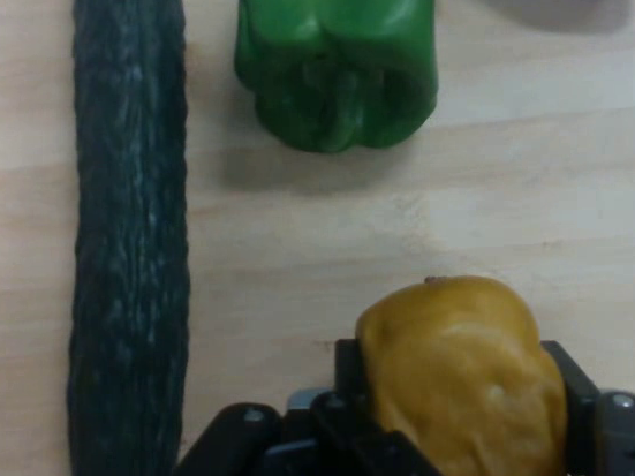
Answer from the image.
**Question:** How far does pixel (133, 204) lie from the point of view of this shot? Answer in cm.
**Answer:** Maybe 21.8 centimeters.

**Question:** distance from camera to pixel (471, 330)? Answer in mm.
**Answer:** The camera is 148 millimeters from pixel (471, 330).

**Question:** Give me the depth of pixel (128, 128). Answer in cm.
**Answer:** Around 22.5 centimeters.

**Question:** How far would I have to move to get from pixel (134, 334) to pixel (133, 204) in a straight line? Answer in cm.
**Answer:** About 4.0 centimeters, straight-line.

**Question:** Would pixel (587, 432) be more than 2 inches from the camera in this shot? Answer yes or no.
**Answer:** yes

